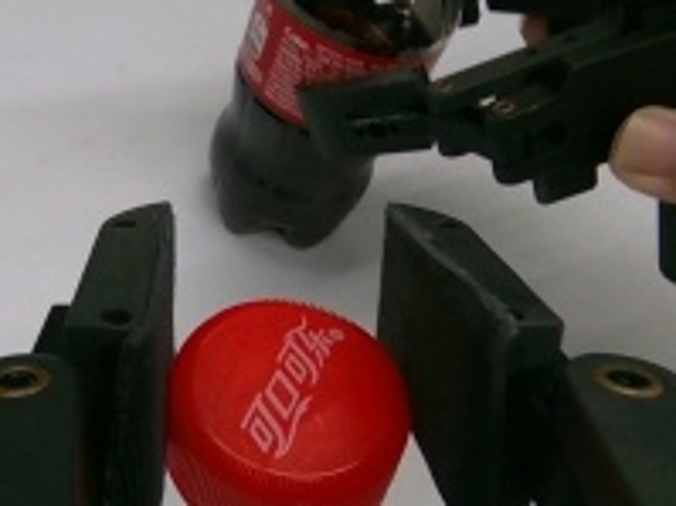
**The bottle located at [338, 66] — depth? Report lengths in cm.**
Approx. 22.6 cm

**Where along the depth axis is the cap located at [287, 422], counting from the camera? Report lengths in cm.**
Approx. 9.1 cm

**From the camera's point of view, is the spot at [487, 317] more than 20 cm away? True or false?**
False

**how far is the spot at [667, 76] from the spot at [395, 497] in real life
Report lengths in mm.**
Approx. 145 mm

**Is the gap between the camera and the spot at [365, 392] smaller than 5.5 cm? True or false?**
False

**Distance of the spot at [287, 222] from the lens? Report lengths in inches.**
Approx. 10.6 in

